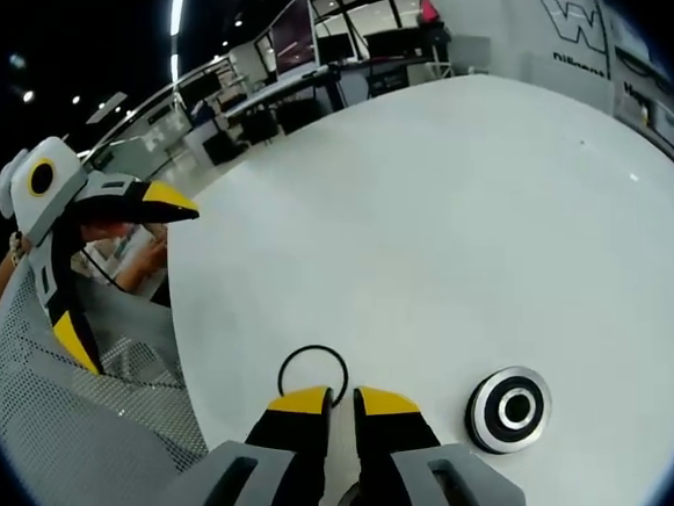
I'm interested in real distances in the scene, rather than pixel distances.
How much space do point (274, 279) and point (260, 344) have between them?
0.056 m

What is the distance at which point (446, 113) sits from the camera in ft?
1.183

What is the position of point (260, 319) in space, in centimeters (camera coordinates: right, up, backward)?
(-5.7, -4.9, -17.0)

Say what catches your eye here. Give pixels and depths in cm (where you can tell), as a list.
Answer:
- loose rubber ring [312,375]
- table [433,203]: 20.1 cm
- metal wheel [507,410]: 7.1 cm

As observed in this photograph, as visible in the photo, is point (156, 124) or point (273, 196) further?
point (156, 124)

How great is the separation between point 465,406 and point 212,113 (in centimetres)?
392.7

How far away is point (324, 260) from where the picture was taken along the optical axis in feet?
0.629

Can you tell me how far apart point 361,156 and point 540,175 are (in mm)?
223

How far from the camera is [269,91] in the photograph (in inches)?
17.88

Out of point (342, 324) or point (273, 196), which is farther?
point (273, 196)

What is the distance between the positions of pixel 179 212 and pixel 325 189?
159 millimetres

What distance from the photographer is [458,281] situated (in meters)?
0.144

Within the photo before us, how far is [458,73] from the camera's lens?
5.190 feet

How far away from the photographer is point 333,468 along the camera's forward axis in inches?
3.53

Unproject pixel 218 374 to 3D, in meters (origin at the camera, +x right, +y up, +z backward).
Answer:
(-0.086, -0.086, -0.146)

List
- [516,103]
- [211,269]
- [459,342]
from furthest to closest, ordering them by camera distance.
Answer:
1. [516,103]
2. [211,269]
3. [459,342]

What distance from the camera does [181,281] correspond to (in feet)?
0.776

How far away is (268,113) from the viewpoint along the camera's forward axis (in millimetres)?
2932
